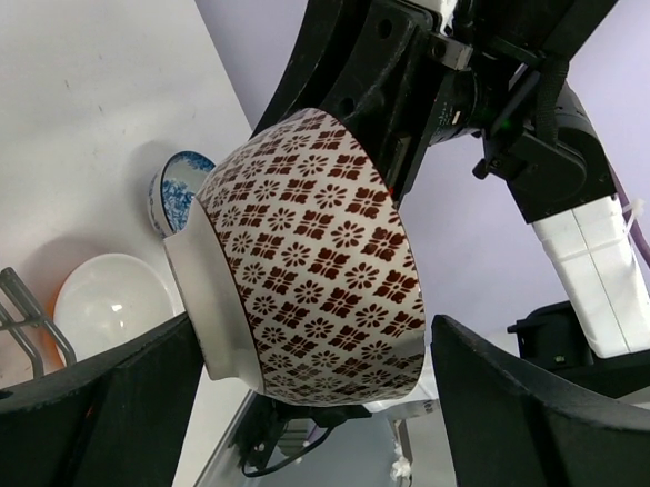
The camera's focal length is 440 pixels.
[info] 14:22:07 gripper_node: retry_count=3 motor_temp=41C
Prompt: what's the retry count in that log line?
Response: it's 3

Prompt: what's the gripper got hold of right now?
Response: it's holding a bowl with a brown and white floral pattern.

Prompt: What's the spacing between the jaw tips and the bowl near (316, 256) in centimeters? Use a full sentence.
Response: The distance from the fingertips to the bowl near (316, 256) is 3.8 cm.

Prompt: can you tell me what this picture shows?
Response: a close-up from a robot's wrist camera shows a patterned bowl held above a white table with other dishes and a metal rack, with black and white robot arm parts nearby.

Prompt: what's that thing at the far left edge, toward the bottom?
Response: it's part of a metal wire rack or stand.

